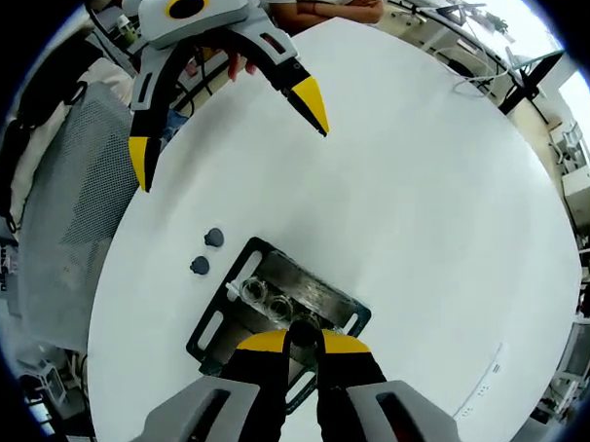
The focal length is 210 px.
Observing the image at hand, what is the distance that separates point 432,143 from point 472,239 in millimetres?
134

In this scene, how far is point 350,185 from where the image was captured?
0.673ft

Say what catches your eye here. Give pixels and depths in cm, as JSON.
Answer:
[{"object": "dark rubber stopper", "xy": [305, 328], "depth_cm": 11.4}]

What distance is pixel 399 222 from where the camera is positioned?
0.195 metres

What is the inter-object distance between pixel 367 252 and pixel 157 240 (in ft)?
0.768

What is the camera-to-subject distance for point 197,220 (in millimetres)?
205

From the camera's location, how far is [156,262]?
19.8 cm

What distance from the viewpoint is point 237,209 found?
205mm

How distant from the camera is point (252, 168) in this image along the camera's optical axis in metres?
0.214

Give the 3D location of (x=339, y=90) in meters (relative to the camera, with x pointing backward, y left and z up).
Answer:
(-0.237, -0.059, 0.181)

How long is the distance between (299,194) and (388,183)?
9.8 centimetres

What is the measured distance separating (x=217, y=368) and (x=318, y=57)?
0.435m

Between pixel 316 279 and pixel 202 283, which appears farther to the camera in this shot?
pixel 202 283

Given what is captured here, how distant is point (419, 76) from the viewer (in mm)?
248

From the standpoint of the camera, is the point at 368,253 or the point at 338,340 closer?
the point at 338,340

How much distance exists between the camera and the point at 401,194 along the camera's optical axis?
7.91 inches

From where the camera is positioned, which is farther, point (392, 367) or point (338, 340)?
point (392, 367)

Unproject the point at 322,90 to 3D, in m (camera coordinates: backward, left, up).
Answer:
(-0.237, -0.037, 0.178)
